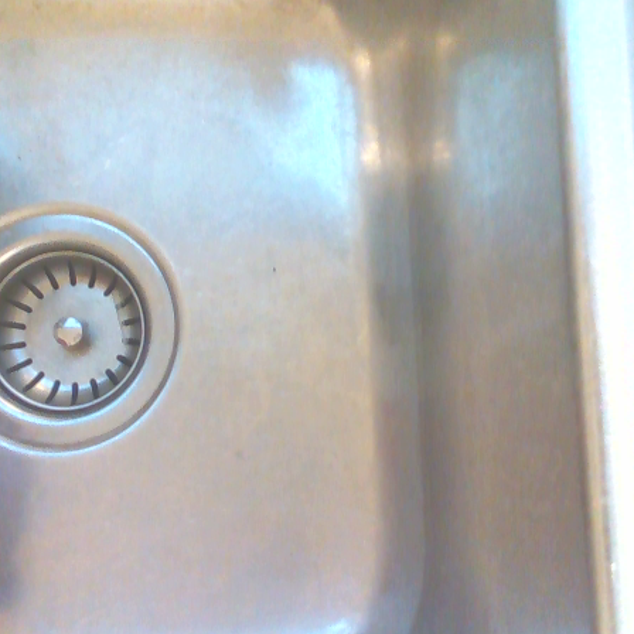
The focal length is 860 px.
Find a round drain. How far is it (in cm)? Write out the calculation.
Position in the image: (62, 331)
Edge pixels: (65, 252), (65, 411)
Apparent size = 411 - 252 = 159 px
True size ≈ 7.5 cm
Distance from the camera = focal length × true size / apparent size = 860 × 7.5 / 159 = 40.6 cm
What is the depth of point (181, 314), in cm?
40.0
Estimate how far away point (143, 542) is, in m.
0.391
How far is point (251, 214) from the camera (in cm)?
40.2
